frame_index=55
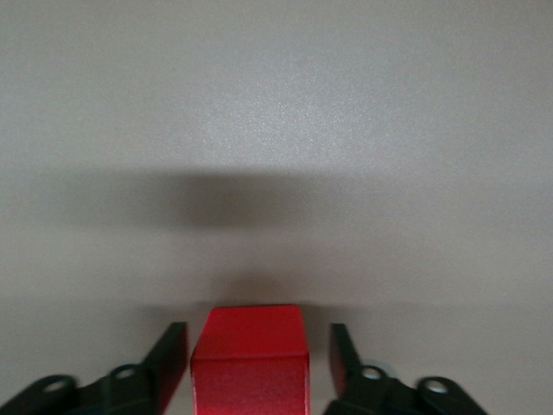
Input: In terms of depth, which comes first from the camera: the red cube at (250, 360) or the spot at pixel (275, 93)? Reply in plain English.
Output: The red cube at (250, 360), I think.
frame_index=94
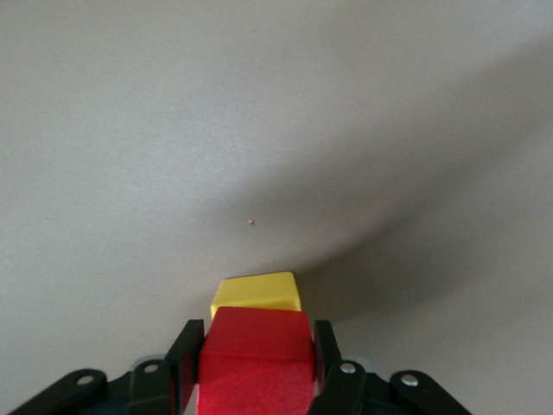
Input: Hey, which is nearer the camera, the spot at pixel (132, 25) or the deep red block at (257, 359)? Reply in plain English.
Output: The deep red block at (257, 359) is closer to the camera.
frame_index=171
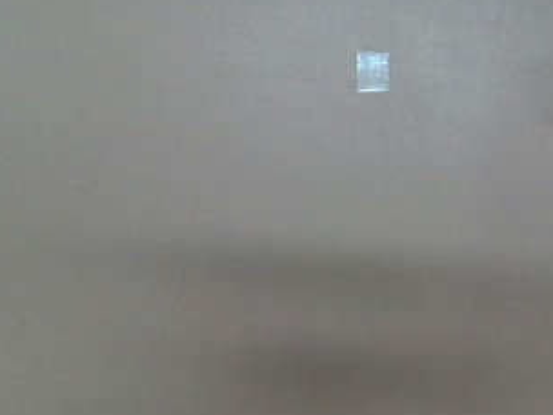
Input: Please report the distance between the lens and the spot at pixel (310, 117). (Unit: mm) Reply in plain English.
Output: I'd estimate 551 mm.
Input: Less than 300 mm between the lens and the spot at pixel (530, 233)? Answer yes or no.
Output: no
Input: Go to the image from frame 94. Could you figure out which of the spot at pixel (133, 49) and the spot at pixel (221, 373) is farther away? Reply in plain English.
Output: The spot at pixel (133, 49) is the more distant one.
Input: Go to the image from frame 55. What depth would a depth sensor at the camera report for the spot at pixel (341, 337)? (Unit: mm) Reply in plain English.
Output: Roughly 140 mm from the viewpoint.
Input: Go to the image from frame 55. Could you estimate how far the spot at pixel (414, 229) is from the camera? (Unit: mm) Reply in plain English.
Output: Roughly 182 mm from the viewpoint.
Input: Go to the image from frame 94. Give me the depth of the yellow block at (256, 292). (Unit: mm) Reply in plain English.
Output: Roughly 201 mm from the viewpoint.
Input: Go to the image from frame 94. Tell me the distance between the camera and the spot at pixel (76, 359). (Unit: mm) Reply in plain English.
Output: Somewhere near 238 mm.
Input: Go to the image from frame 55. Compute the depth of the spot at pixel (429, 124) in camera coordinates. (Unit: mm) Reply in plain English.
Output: The camera is 174 mm from the spot at pixel (429, 124).
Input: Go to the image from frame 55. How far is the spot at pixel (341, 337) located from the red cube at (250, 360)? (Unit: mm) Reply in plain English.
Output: Best guess: 39 mm.
